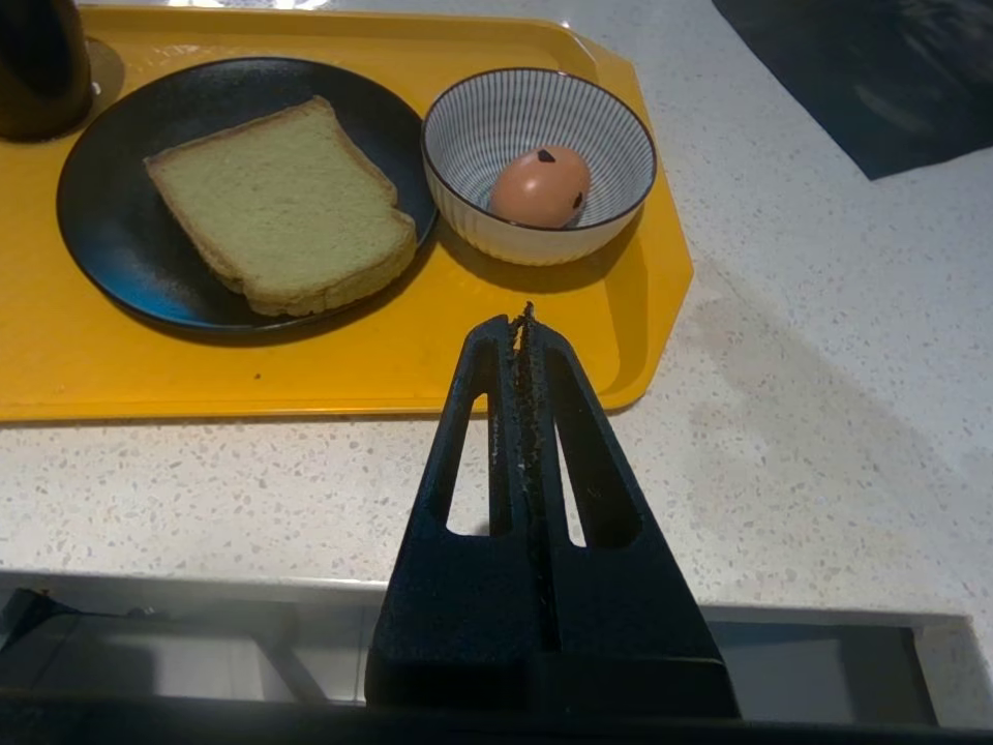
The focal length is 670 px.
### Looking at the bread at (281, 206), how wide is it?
10.2 cm

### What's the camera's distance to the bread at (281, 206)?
33.9 cm

